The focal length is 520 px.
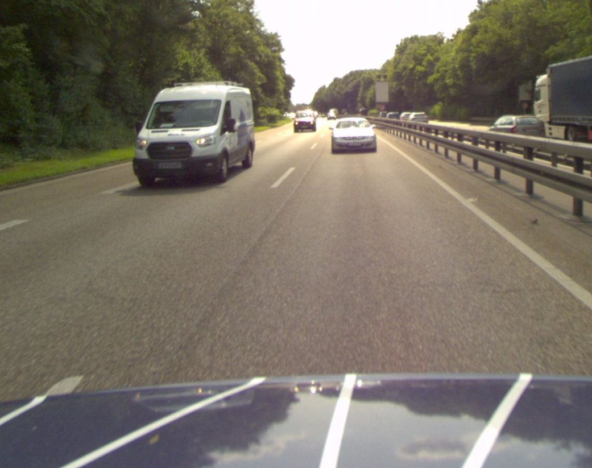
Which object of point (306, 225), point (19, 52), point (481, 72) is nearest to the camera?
point (306, 225)

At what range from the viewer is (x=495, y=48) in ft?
151

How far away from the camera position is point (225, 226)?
823cm

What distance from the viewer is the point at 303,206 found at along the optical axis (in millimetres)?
9393

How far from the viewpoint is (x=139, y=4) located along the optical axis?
96.6ft

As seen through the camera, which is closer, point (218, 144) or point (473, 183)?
point (473, 183)

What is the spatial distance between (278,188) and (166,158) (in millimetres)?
2588

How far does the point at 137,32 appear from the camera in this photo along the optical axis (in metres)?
31.8

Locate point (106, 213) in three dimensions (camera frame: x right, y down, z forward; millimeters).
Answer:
(-3393, -443, 10037)

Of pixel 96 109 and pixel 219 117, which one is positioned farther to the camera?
pixel 96 109

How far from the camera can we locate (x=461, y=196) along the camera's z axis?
9568 mm

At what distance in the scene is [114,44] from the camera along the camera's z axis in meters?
30.4

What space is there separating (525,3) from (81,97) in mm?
38916

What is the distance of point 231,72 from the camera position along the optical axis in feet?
171

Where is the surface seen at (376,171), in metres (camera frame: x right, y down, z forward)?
(2.24, -1.68, 13.89)

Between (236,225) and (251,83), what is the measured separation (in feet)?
159

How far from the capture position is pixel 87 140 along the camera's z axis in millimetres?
23639

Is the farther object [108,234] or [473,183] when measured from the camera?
[473,183]

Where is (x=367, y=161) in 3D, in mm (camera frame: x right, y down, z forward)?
(2373, -2334, 16578)

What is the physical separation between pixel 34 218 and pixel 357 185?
246 inches

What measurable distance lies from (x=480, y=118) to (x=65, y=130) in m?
49.8

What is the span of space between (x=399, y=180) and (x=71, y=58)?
18569 mm

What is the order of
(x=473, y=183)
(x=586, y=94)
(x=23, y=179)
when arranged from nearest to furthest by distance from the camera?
1. (x=473, y=183)
2. (x=23, y=179)
3. (x=586, y=94)
